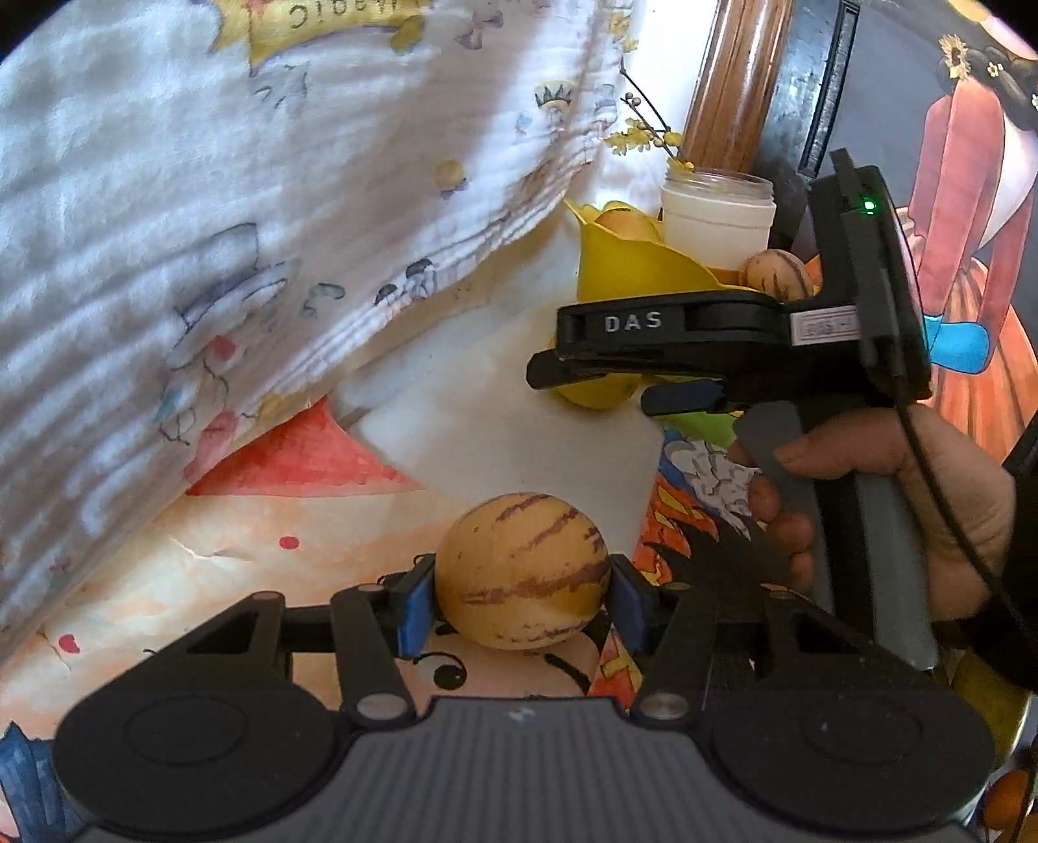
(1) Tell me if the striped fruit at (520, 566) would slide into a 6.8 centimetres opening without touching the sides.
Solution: yep
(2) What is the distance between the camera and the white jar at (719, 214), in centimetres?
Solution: 26.1
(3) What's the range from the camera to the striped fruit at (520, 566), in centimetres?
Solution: 11.7
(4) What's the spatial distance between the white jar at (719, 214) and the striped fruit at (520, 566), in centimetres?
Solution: 26.1
